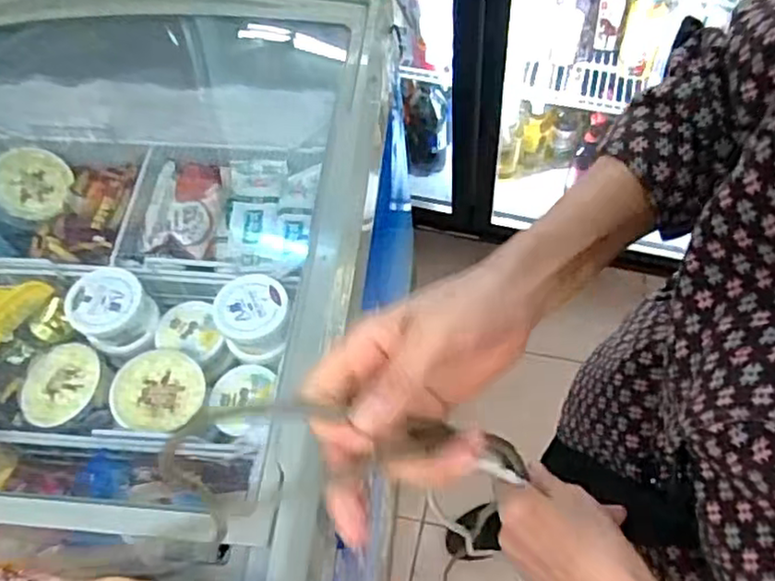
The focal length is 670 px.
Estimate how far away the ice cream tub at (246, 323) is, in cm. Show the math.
Edge pixels: (251, 273), (251, 362)
Physical size ≈ 10.5 cm
Size in pixels = 362 − 273 = 89 px
Depth = focal length × physical size ÷ size in pixels = 670 × 10.5 ÷ 89 = 79.0 cm
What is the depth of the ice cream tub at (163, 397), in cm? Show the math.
Edge pixels: (108, 393), (207, 393)
Physical size ≈ 11.6 cm
Size in pixels = 207 − 108 = 99 px
Depth = focal length × physical size ÷ size in pixels = 670 × 11.6 ÷ 99 = 78.5 cm
